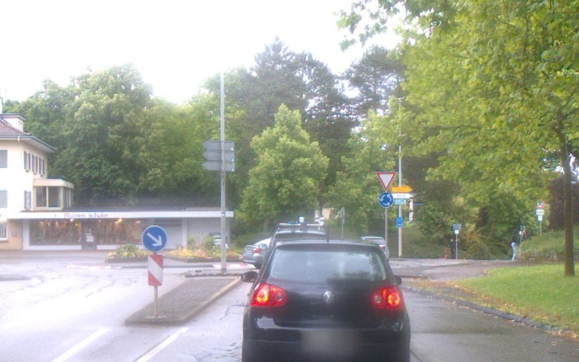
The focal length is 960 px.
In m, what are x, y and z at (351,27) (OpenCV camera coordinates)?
(0.81, -1.89, 12.60)

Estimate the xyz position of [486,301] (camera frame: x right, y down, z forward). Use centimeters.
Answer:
(433, 252, 2101)

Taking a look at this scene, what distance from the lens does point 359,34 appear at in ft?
42.0

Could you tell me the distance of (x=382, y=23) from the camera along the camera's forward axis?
1338 centimetres

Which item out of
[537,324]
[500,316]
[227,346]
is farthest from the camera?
[500,316]

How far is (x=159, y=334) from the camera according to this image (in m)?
14.2

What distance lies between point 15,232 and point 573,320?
69.7 metres

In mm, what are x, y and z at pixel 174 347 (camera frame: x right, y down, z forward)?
(-1549, 2143, 12947)

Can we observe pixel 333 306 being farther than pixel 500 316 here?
No

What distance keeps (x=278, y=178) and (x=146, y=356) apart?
60907 millimetres

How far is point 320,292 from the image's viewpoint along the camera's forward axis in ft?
30.1

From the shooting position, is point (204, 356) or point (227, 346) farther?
point (227, 346)

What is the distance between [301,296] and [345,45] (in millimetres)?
4513

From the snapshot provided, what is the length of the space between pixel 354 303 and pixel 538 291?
12911mm

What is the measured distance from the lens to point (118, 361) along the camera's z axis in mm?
11263

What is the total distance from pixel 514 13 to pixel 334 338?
729 centimetres

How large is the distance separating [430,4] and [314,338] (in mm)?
5445

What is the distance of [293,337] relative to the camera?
29.9 feet

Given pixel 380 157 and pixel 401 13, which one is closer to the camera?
pixel 401 13

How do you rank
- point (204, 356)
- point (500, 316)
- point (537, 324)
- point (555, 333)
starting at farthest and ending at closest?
point (500, 316) → point (537, 324) → point (555, 333) → point (204, 356)

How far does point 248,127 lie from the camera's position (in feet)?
261

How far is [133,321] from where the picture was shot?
51.7ft

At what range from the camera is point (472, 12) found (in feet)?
49.9
